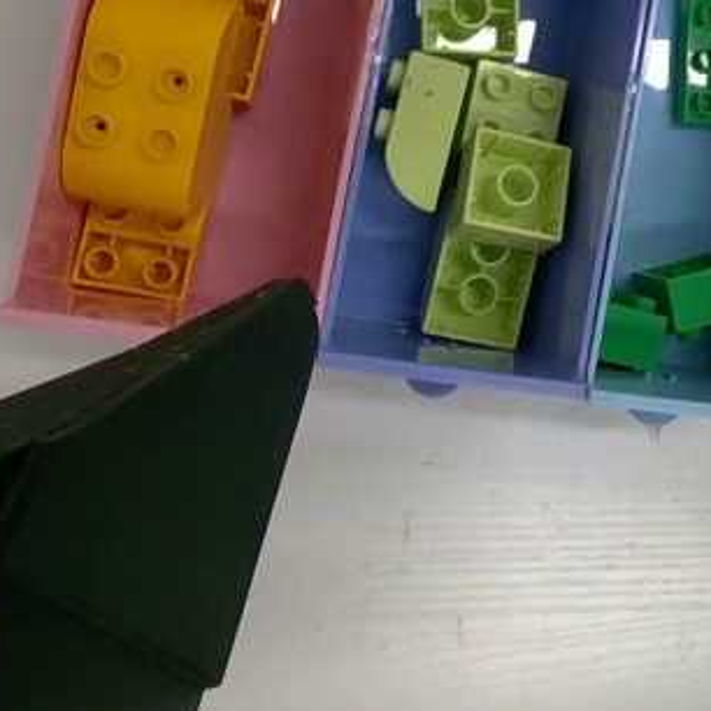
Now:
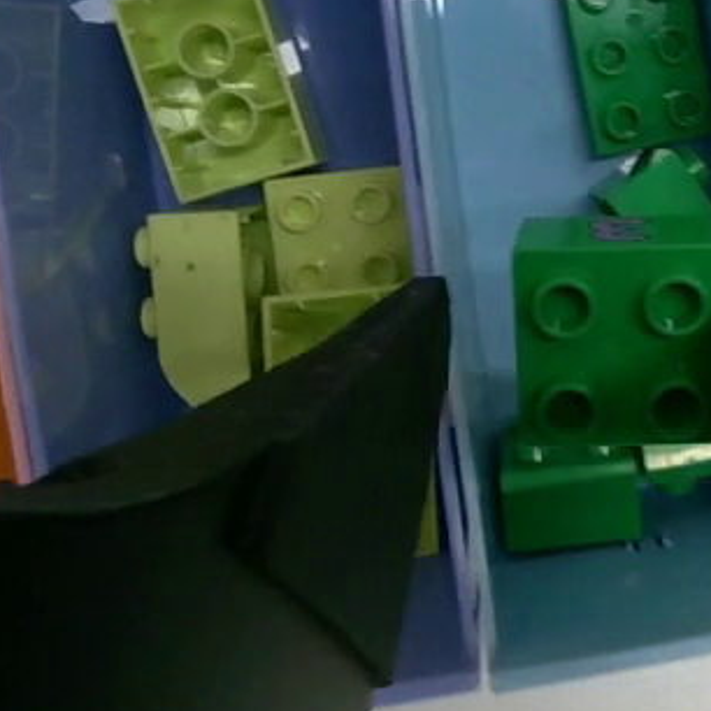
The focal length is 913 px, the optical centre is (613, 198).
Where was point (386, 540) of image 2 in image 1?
on the gripper
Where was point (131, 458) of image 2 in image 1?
on the gripper
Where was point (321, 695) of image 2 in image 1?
on the gripper
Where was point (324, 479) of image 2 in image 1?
on the gripper
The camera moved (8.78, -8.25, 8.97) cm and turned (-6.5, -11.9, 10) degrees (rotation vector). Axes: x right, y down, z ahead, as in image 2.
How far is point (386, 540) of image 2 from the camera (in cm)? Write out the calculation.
Same point in image 1: it moves with the camera, so can't triangulate
Depth ≈ 11.5 cm
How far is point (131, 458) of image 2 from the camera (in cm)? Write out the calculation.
Same point in image 1: it moves with the camera, so can't triangulate
Depth ≈ 7.9 cm
